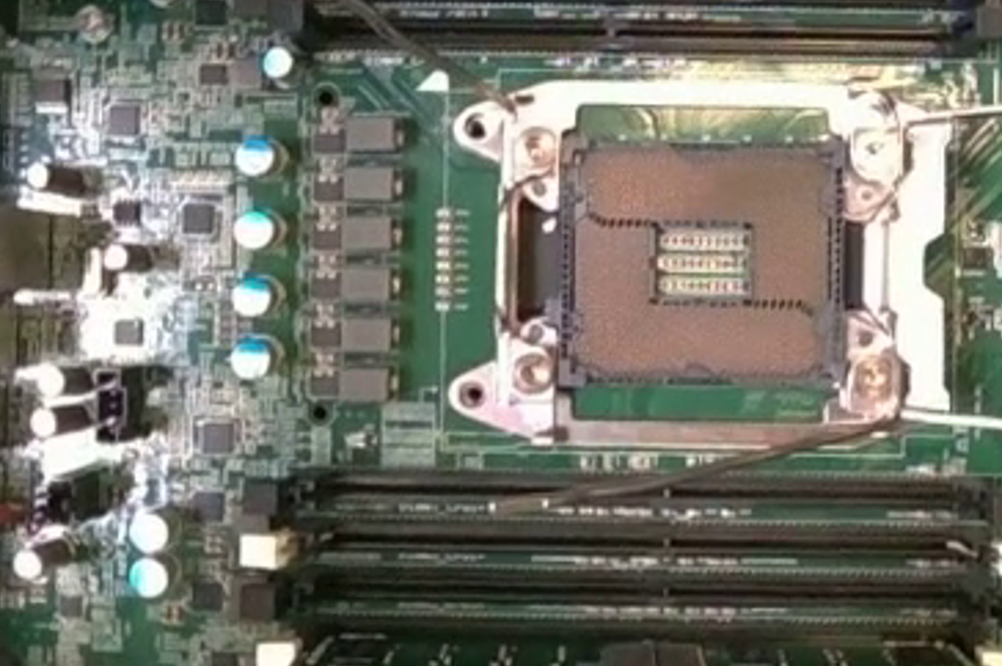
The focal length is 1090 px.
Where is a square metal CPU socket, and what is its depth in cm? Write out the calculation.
Pixel: (700, 249)
Edges: (563, 261), (844, 265)
Size in the image = √((844 - 563)² + (265 - 261)²) = 281 px
Real size ≈ 5.9 cm
Depth = focal length × real size / size in the image = 1090 × 5.9 / 281 = 22.9 cm
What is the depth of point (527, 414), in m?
0.228
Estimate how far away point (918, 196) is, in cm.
22.1
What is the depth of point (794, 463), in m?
0.228
